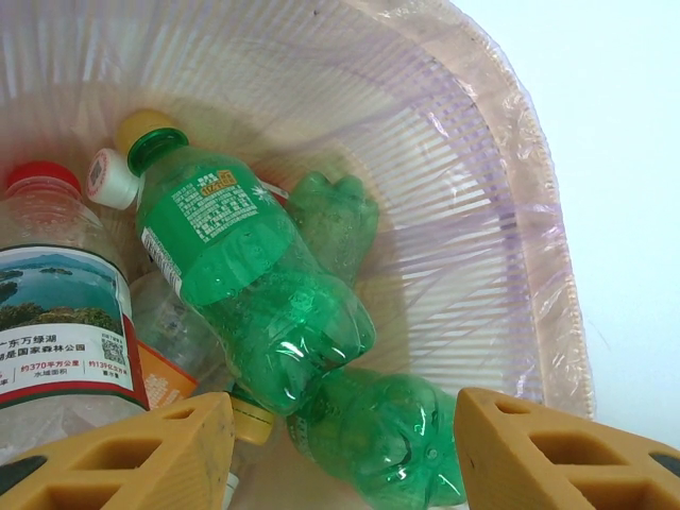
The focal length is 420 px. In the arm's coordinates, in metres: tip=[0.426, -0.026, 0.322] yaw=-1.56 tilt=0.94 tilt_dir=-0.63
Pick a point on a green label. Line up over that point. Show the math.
Green label: pixel (199, 213)
Going straight down, the gripper lands at: (163, 391)
Gap right in the image ~ -0.006 m (measured in the arm's xy plane; from this camera angle, the point appears right of the landing spot)
Gap up in the image ~ 0.071 m
Image right, in the arm's axes = (cos(yaw), sin(yaw)) = (cos(-1.56), sin(-1.56)) = (0.011, -1.000)
Image up, in the arm's axes = (-sin(yaw), cos(yaw)) = (1.000, 0.011)
Move = gap right * image right + gap up * image up = -0.006 * (0.011, -1.000) + 0.071 * (1.000, 0.011) = (0.071, 0.007) m
Goal = tip + move = (0.426, -0.026) + (0.071, 0.007) = (0.497, -0.019) m
Length of the move = sqrt(0.071**2 + 0.007**2) = 0.071 m
Already lined up (within 0.02 m)? 0.071 >= 0.02, so no
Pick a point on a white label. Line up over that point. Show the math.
White label: pixel (159, 254)
Going straight down, the gripper lands at: (163, 391)
Gap right in the image ~ -0.015 m
Gap up in the image ~ 0.057 m
Image right, in the arm's axes = (cos(yaw), sin(yaw)) = (cos(-1.56), sin(-1.56)) = (0.011, -1.000)
Image up, in the arm's axes = (-sin(yaw), cos(yaw)) = (1.000, 0.011)
Move = gap right * image right + gap up * image up = -0.015 * (0.011, -1.000) + 0.057 * (1.000, 0.011) = (0.057, 0.016) m
Goal = tip + move = (0.426, -0.026) + (0.057, 0.016) = (0.483, -0.010) m
Length of the move = sqrt(0.057**2 + 0.016**2) = 0.059 m
Already lined up (within 0.02 m)? 0.059 >= 0.02, so no
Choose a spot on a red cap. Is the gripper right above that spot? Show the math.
Red cap: pixel (36, 169)
Going straight down, the gripper lands at: (163, 391)
Gap right in the image ~ -0.063 m
Gap up in the image ~ 0.110 m
Image right, in the arm's axes = (cos(yaw), sin(yaw)) = (cos(-1.56), sin(-1.56)) = (0.011, -1.000)
Image up, in the arm's axes = (-sin(yaw), cos(yaw)) = (1.000, 0.011)
Move = gap right * image right + gap up * image up = -0.063 * (0.011, -1.000) + 0.110 * (1.000, 0.011) = (0.109, 0.064) m
Goal = tip + move = (0.426, -0.026) + (0.109, 0.064) = (0.535, 0.038) m
Length of the move = sqrt(0.109**2 + 0.064**2) = 0.126 m
Lined up (within 0.02 m)? 0.126 >= 0.02, so no
